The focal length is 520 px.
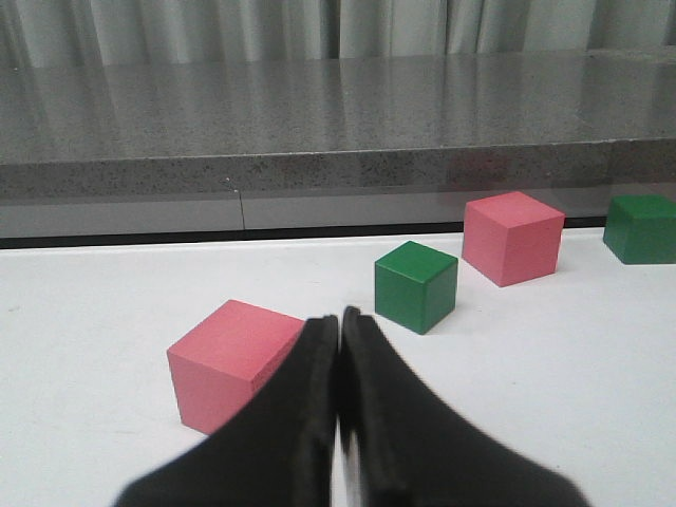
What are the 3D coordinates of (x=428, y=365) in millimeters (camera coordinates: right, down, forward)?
(65, 99, 377)

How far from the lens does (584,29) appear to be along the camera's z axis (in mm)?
1109

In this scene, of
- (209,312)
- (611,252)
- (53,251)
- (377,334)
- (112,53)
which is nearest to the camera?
(377,334)

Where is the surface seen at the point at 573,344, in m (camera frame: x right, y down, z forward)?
(0.176, 0.086, 0.393)

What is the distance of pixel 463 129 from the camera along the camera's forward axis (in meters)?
0.58

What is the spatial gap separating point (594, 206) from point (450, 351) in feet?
0.86

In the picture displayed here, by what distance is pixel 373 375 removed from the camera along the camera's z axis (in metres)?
0.09

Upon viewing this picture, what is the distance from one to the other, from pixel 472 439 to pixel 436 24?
113.5 centimetres

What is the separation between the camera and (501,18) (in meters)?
1.11

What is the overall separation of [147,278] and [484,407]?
328 millimetres

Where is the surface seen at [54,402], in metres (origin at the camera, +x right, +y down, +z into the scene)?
(-0.194, 0.118, 0.356)

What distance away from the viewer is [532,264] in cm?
46.7

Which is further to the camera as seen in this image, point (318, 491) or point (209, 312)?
point (209, 312)

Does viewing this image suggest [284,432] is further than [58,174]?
No

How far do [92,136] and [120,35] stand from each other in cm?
61.2

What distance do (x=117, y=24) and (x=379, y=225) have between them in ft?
2.75

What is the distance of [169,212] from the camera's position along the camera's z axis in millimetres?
554

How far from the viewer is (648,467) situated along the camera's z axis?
0.30m

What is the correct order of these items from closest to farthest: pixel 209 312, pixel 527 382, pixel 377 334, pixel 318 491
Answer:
pixel 318 491 → pixel 377 334 → pixel 527 382 → pixel 209 312

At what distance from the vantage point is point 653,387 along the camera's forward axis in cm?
35.2

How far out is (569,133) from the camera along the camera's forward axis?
55.3 cm

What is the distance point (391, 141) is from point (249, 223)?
0.18 m

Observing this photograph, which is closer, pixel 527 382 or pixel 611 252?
pixel 527 382
